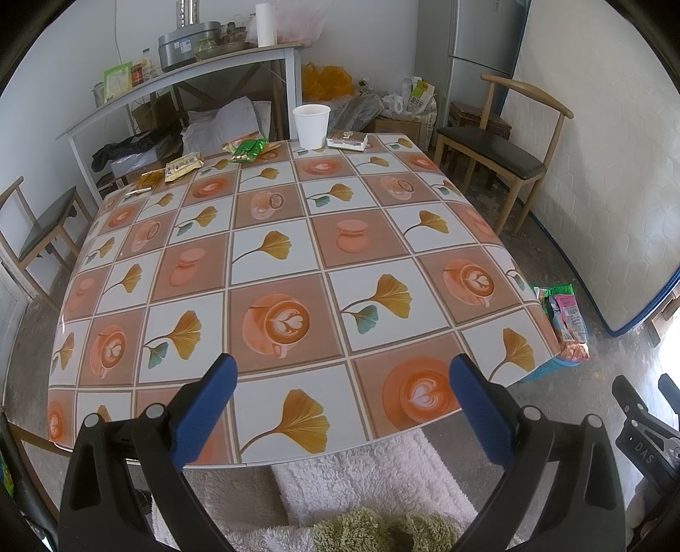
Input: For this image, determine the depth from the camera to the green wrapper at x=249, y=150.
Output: It's roughly 425 millimeters from the lens.
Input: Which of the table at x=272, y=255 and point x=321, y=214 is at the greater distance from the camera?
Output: It would be point x=321, y=214.
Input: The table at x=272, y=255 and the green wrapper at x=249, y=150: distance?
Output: Around 281 millimeters, point to point.
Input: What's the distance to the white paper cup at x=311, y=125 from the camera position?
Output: Somewhere near 440 millimeters.
